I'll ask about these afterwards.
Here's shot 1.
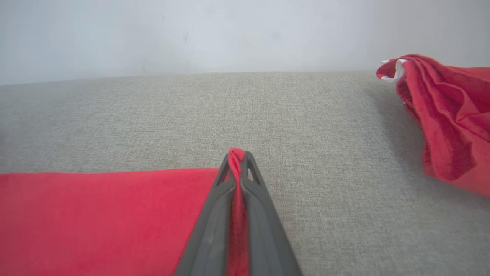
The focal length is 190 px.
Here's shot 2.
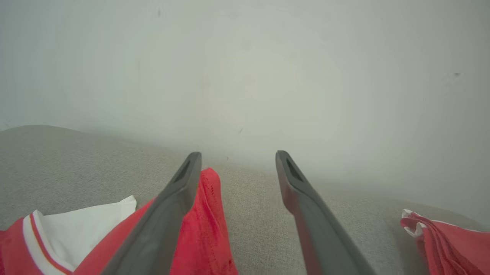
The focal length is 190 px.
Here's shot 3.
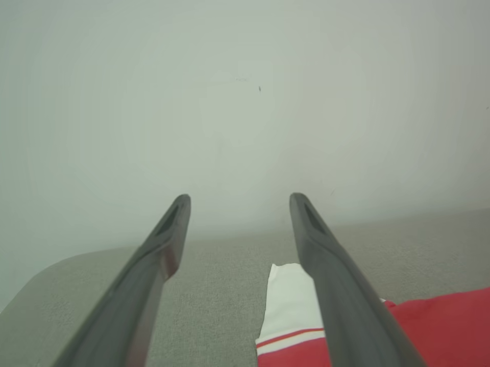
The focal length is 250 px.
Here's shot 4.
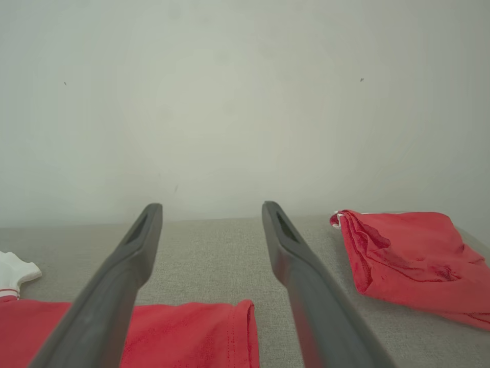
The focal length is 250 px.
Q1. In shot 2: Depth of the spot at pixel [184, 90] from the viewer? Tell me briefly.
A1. 45.0 centimeters from the camera.

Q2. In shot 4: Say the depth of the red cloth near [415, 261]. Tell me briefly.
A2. Roughly 24.9 centimeters from the viewpoint.

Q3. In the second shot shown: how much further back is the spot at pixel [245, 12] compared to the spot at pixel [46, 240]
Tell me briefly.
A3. Roughly 13.4 centimeters farther from the camera.

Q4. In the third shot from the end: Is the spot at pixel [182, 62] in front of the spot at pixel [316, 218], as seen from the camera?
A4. no

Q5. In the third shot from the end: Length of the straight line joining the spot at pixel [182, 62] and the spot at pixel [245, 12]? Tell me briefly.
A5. Around 16.8 centimeters.

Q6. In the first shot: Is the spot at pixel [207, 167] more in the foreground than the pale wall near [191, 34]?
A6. yes

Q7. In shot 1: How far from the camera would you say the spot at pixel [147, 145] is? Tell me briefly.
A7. About 17.1 centimeters.

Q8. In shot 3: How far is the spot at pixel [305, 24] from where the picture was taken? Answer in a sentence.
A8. The camera is 47.9 centimeters from the spot at pixel [305, 24].

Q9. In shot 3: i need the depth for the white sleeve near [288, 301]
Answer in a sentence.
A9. I'd say 30.1 centimeters.

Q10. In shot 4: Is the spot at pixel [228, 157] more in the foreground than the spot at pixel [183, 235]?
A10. no

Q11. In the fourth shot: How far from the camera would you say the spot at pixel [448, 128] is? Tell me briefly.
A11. Estimated at 53.4 centimeters.

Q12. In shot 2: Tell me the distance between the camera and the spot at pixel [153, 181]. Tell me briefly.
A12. About 31.2 centimeters from the camera.

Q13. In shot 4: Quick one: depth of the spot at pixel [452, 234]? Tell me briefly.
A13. 33.2 centimeters or so.

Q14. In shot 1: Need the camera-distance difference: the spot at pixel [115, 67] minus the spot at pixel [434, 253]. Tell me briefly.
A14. About 31.9 centimeters.

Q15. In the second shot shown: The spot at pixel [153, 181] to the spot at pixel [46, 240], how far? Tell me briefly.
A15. 14.4 centimeters

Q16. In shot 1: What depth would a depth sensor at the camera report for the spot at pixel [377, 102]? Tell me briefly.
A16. Depth: 20.2 centimeters.

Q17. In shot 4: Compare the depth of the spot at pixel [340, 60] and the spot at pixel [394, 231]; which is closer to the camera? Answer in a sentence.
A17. It's the spot at pixel [394, 231].

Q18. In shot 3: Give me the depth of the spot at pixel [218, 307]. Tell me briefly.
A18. Roughly 29.6 centimeters from the viewpoint.

